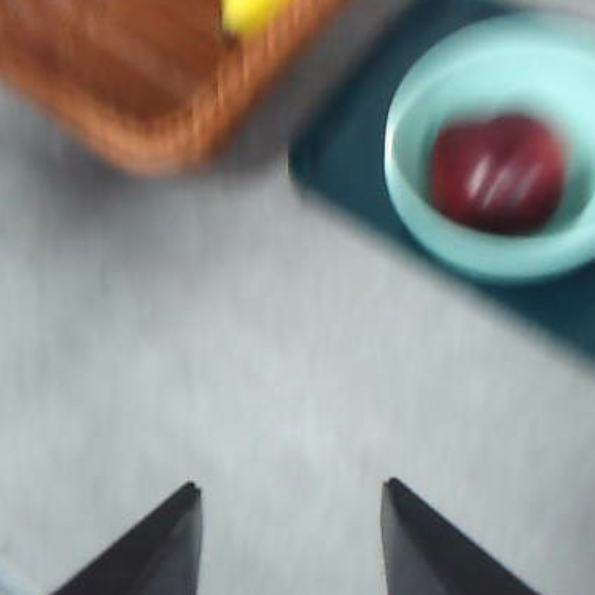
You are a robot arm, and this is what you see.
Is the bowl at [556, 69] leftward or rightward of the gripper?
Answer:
right
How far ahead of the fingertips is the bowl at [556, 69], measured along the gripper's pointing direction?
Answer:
25.6 centimetres
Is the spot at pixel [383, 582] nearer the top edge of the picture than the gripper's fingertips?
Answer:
no
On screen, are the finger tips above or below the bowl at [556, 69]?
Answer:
below
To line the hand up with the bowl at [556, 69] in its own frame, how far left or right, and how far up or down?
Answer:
right by 12.5 centimetres and up by 6.6 centimetres
